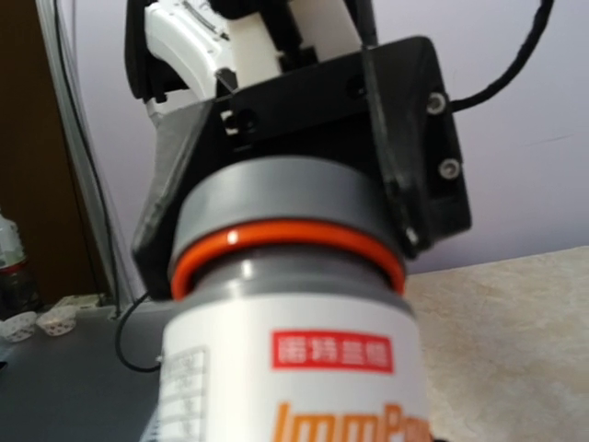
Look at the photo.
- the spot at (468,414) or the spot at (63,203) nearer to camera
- the spot at (468,414)
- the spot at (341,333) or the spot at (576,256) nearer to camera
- the spot at (341,333)
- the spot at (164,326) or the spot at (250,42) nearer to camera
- the spot at (250,42)
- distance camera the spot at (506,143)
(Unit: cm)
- 71.5 cm
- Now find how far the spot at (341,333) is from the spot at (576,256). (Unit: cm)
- 75.2 cm
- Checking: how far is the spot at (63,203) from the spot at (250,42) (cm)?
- 75.7 cm
